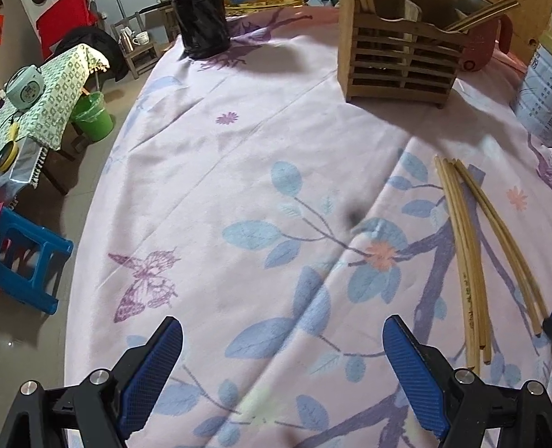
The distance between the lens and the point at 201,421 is 0.158 meters.
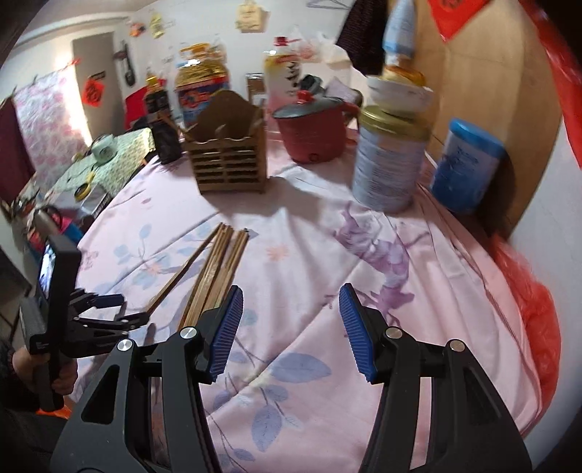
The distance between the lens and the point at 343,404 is 0.176 meters.
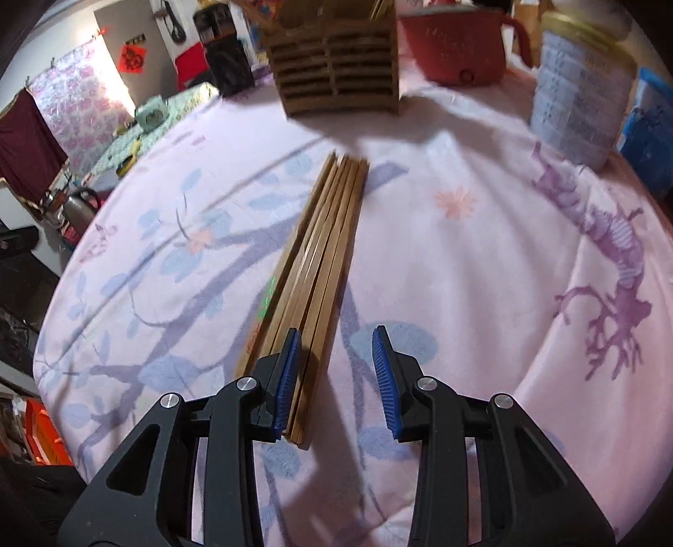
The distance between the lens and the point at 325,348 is 0.132 meters.
